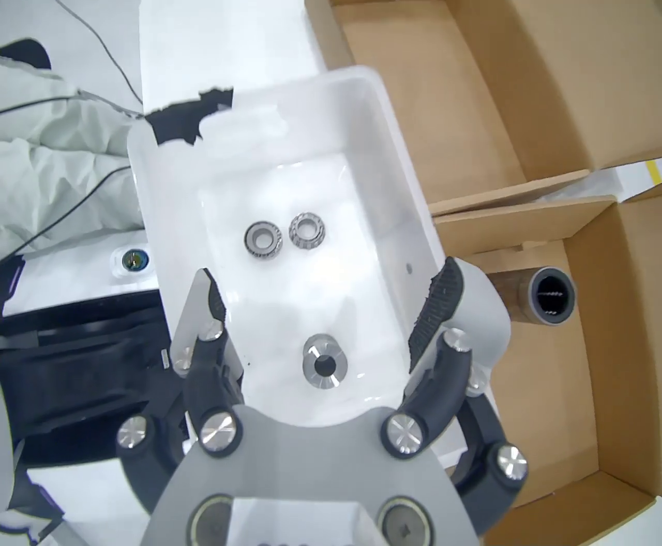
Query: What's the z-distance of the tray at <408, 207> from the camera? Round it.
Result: 19 centimeters.
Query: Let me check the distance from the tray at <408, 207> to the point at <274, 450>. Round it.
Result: 18 centimeters.
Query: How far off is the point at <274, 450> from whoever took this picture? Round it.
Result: 5 centimeters.
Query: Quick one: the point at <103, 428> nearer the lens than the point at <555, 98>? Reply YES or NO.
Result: NO.
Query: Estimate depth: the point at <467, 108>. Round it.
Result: 29 centimeters.
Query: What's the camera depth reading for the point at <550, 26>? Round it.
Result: 24 centimeters.
